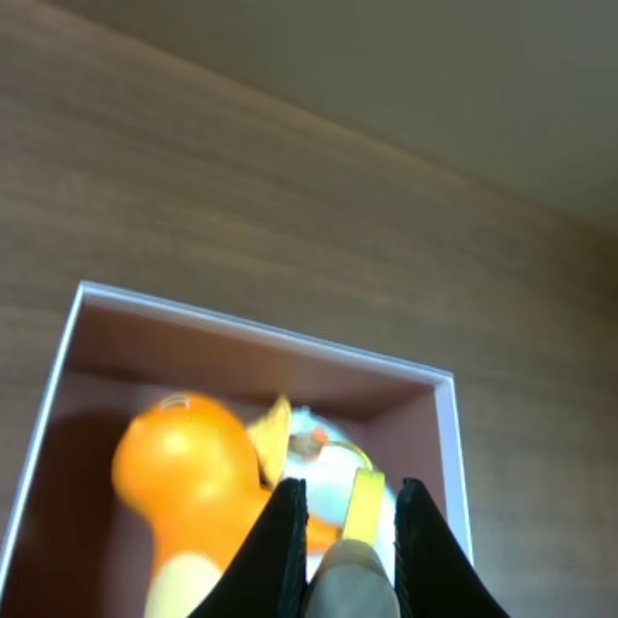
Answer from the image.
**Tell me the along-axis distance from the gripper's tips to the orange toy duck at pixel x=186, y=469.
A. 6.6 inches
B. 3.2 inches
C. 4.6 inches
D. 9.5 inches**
C.

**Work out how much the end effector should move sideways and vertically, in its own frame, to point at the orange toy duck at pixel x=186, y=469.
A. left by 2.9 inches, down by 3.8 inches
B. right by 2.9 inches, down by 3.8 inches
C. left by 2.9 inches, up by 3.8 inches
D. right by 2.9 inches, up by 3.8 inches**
A.

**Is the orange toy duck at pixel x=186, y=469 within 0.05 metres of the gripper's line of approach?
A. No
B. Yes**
A.

